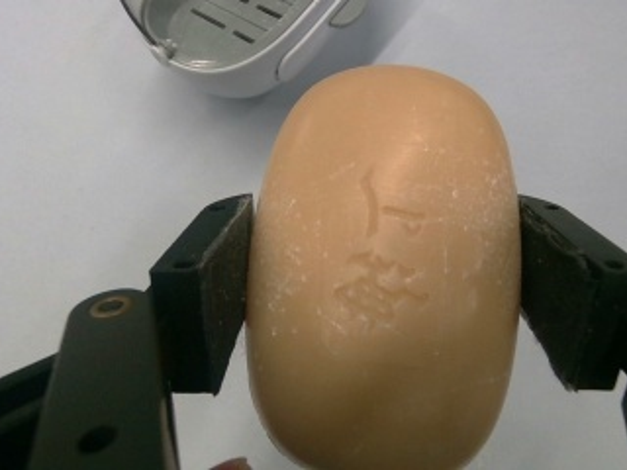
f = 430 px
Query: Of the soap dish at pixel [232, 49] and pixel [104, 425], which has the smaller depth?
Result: pixel [104, 425]
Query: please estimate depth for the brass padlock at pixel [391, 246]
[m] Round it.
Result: can't see any brass padlock
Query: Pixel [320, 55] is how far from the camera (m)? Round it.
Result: 0.23
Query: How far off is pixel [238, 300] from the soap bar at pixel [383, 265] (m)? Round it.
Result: 0.03
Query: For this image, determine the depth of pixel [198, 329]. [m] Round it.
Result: 0.08
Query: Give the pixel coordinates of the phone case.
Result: not found
